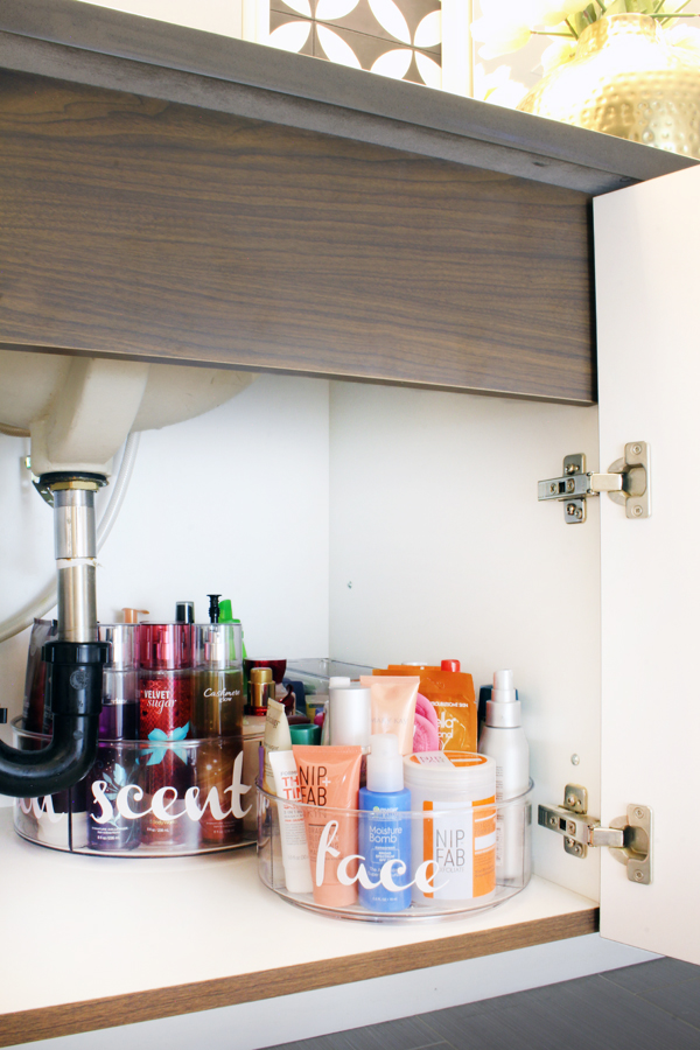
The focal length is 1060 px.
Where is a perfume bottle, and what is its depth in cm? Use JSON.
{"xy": [165, 730], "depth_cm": 95.8}
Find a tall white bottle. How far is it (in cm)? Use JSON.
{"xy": [509, 778], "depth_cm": 90.9}
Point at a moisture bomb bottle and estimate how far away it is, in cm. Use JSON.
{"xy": [386, 828], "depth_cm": 81.2}
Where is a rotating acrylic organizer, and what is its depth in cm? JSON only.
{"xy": [400, 849], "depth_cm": 81.8}
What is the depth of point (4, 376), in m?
0.912
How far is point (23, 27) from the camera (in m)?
0.681
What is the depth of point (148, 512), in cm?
124.1
